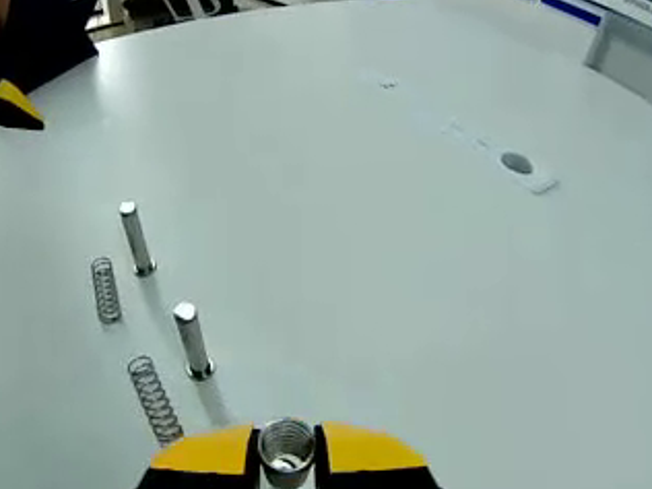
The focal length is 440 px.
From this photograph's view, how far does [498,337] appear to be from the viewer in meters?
0.275

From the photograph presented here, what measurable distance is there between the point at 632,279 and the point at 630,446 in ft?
0.546

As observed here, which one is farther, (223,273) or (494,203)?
(494,203)

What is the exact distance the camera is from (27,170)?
1.240ft

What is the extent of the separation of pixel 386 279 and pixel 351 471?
22.9cm

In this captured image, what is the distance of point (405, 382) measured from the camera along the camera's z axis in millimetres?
248

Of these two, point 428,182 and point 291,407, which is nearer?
point 291,407

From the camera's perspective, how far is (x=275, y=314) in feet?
0.913

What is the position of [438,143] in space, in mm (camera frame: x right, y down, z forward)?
(123, -108, 454)

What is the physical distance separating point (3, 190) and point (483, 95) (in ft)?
2.026

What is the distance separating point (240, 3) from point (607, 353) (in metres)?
4.429

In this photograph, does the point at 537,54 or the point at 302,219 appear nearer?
the point at 302,219

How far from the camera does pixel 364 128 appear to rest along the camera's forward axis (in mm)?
465

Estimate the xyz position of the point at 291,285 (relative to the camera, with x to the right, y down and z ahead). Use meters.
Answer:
(-0.023, 0.028, 0.297)

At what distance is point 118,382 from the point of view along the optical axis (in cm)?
22.9

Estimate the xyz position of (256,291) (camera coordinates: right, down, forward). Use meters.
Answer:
(-0.046, 0.032, 0.291)

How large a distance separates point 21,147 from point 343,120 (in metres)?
0.383

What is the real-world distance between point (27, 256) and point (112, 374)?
144mm

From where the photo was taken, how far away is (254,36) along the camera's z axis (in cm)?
70.1

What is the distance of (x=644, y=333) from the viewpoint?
279 millimetres

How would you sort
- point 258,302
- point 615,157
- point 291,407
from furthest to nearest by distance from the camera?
point 615,157 → point 258,302 → point 291,407

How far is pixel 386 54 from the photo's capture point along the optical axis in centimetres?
66.5

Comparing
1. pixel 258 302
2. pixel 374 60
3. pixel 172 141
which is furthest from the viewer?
pixel 374 60
